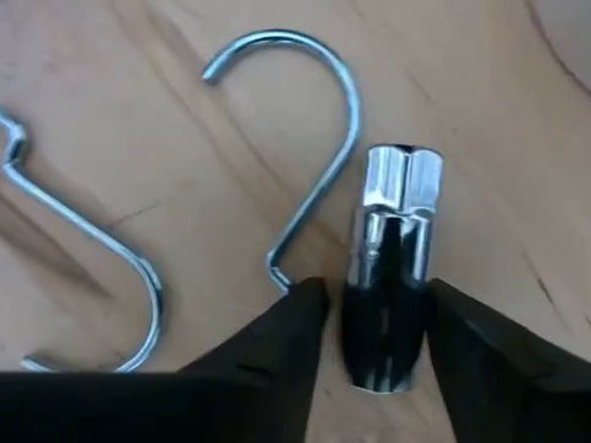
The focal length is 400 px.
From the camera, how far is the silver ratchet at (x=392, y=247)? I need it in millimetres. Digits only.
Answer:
88
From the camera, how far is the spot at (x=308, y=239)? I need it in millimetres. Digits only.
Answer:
106
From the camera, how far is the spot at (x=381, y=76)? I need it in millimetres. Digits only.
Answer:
102
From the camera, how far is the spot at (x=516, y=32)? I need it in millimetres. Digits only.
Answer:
101
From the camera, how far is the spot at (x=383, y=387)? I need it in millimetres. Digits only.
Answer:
94
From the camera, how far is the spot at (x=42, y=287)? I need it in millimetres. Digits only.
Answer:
108
